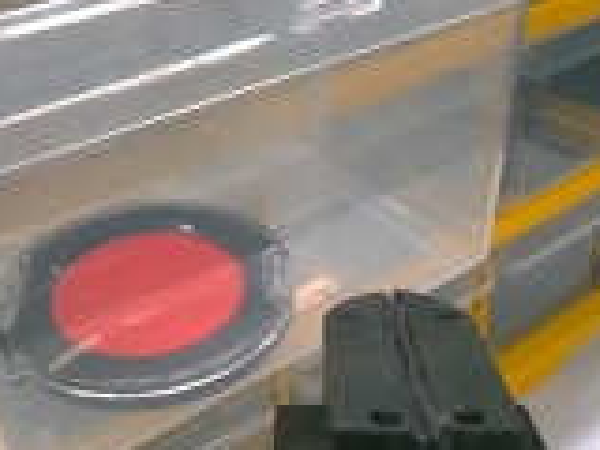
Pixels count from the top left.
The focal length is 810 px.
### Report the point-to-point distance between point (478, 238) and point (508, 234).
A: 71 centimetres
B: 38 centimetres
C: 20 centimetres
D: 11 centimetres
C

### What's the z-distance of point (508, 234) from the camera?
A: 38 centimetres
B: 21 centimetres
A

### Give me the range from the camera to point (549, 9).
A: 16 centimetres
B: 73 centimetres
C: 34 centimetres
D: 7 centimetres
C

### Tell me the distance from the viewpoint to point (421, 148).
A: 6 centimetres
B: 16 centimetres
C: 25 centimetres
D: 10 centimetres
B

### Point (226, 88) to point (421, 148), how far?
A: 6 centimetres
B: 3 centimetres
A

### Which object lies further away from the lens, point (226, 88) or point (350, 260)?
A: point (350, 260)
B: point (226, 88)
A

